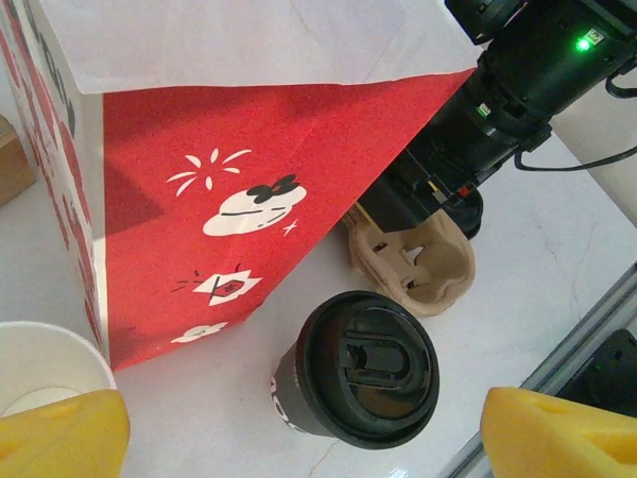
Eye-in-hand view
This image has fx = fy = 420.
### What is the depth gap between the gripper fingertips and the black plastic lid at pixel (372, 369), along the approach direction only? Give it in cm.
Along where the gripper points, the separation between its tips and the black plastic lid at pixel (372, 369) is 10.3 centimetres.

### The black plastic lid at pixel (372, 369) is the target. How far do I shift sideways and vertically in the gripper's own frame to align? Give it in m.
The sideways and vertical offset from the gripper's axis to the black plastic lid at pixel (372, 369) is 0.037 metres to the right and 0.078 metres down.

